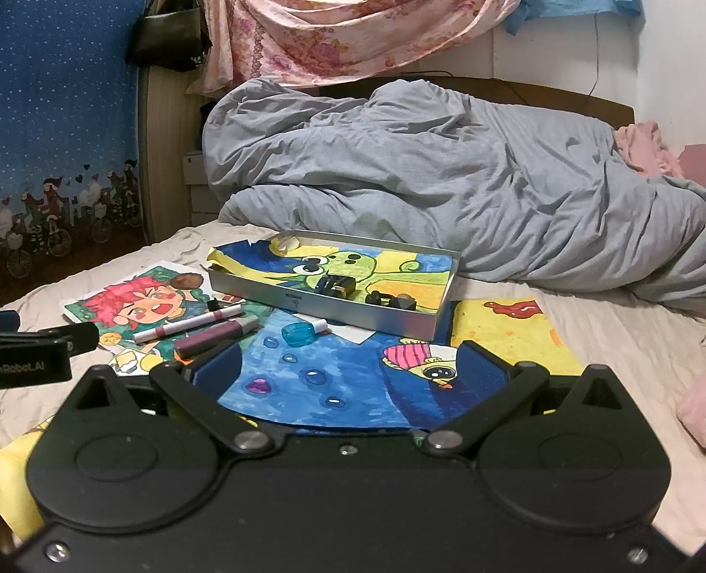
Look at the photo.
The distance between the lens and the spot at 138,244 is 112.2 cm.
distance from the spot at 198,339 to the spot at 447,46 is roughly 126.8 cm
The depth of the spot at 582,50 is 89.2 cm.
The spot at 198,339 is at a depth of 33.5 cm.
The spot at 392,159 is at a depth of 64.8 cm.
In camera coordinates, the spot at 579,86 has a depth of 96.0 cm.
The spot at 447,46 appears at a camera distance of 100.9 cm.
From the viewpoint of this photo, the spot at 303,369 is 31.7 cm away.
